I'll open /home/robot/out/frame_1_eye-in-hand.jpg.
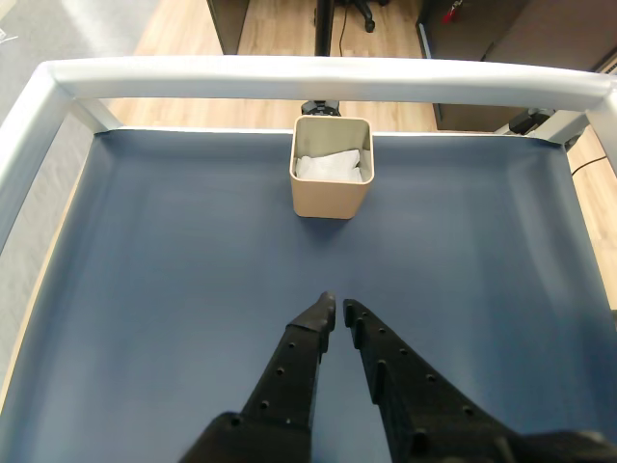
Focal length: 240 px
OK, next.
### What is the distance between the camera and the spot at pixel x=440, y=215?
It's 8.8 in away.

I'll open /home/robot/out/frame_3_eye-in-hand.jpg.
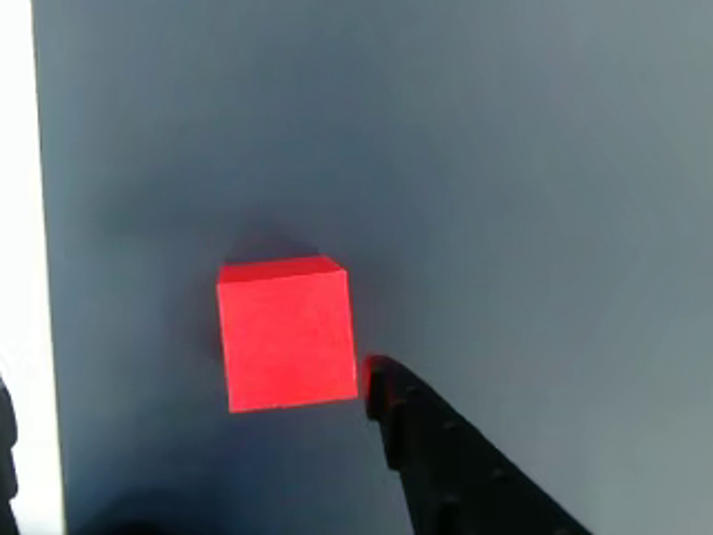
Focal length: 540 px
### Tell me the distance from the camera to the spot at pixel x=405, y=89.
8.3 in or so.

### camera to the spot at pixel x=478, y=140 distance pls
Close to 8.6 in.

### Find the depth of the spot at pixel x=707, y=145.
Close to 9.3 in.

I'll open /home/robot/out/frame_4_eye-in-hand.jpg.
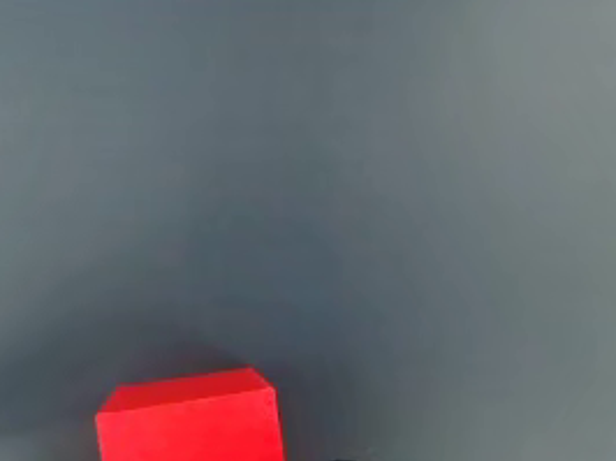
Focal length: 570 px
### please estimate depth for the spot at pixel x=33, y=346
6.5 in, roughly.

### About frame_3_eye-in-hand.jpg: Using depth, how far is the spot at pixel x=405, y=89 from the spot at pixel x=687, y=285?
approx 5.4 in

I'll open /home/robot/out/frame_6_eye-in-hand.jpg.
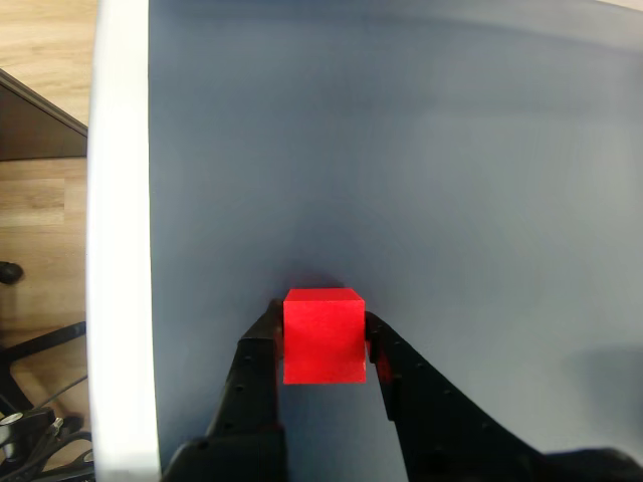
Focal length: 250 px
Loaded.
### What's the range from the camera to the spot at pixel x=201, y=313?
Its depth is about 6.3 in.

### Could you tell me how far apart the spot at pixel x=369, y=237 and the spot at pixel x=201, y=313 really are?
About 4.8 in.

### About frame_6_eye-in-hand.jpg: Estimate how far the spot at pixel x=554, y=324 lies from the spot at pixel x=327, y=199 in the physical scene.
Around 7.4 in, point to point.

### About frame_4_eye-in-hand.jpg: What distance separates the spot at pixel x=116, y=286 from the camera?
That's 6.7 in.

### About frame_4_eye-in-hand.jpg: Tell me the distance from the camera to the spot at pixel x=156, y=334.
Depth: 6.7 in.

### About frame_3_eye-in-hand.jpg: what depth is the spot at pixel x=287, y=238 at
Around 8.3 in.

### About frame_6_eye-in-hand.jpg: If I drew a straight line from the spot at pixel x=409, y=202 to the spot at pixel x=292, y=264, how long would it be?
approx 3.6 in

